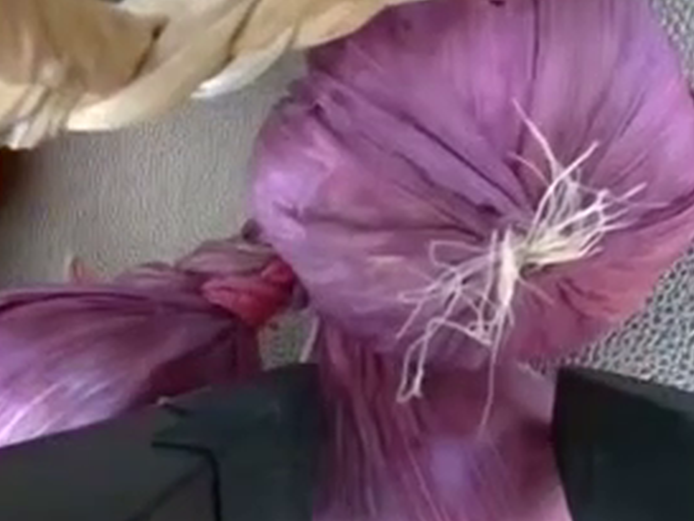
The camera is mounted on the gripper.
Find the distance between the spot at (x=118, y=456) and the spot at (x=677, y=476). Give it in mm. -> 52 mm.
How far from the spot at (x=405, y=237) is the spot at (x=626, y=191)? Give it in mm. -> 28 mm.
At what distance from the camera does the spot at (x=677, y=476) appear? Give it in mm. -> 78 mm.
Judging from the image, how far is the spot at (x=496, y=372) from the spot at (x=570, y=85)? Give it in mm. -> 37 mm.
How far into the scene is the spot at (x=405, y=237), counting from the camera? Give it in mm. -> 100 mm.
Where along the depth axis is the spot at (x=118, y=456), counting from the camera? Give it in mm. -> 62 mm.
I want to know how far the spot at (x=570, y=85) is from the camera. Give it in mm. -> 96 mm.
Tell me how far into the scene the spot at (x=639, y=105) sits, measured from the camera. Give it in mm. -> 97 mm.
